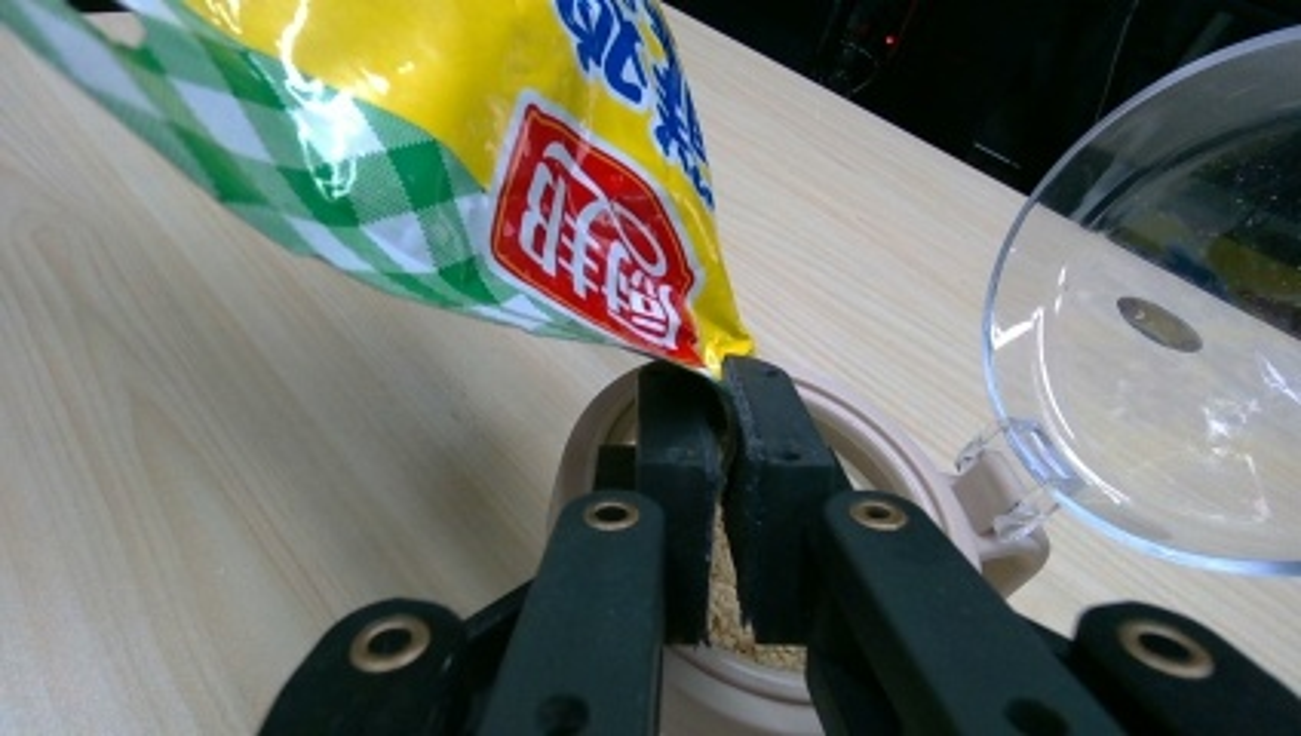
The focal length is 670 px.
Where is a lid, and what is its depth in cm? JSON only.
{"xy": [1146, 305], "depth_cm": 12.4}
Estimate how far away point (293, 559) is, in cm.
18.9
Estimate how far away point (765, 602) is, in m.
0.079
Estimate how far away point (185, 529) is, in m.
0.188
